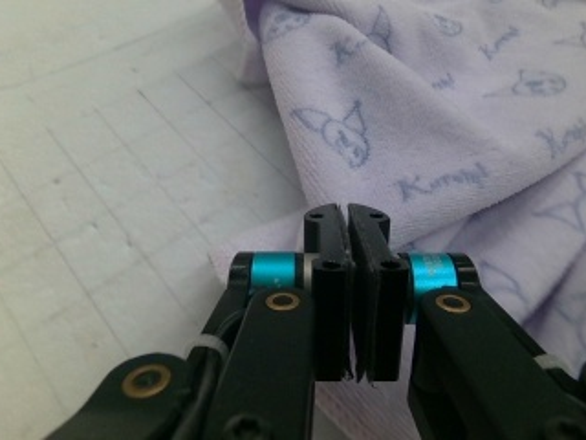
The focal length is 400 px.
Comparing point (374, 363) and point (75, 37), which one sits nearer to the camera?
point (374, 363)

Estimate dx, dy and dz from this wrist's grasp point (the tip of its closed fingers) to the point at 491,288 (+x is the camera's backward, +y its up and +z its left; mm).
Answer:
(-5, -13, -47)

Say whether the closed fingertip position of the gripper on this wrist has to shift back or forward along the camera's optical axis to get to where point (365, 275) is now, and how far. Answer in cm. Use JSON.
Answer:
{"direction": "back", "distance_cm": 3.1}

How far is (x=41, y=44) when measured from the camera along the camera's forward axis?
186 millimetres

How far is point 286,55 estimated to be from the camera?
0.533 ft

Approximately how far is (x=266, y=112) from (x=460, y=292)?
0.407 feet

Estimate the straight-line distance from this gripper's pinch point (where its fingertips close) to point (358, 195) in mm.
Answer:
30

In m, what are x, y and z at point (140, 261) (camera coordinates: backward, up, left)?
(-0.133, -0.014, 0.051)

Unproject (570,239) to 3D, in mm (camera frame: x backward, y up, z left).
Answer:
(-135, -7, -97)

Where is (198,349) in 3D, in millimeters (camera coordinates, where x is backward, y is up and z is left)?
(-66, -21, 16)

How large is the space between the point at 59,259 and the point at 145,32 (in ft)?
0.41

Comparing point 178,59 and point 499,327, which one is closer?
point 499,327

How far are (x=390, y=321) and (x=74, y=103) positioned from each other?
158 mm

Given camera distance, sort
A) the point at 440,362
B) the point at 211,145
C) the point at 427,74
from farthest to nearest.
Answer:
1. the point at 427,74
2. the point at 211,145
3. the point at 440,362

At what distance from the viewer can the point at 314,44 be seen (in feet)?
0.54

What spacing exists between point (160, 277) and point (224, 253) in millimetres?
22

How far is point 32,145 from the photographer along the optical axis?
0.15m

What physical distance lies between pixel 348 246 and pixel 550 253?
0.271 feet

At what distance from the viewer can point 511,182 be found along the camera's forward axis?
0.485ft

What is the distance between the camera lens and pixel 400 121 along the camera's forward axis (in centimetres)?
16.1

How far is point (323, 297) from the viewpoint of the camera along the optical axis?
7.9 centimetres

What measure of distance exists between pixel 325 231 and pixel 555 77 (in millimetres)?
172

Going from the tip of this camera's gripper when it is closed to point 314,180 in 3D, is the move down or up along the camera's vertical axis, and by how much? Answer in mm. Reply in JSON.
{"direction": "up", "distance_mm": 21}

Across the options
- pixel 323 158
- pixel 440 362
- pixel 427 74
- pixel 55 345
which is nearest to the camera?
pixel 440 362

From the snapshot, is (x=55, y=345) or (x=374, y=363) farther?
(x=55, y=345)

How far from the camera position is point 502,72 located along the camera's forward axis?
191 mm

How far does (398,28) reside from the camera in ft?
0.59
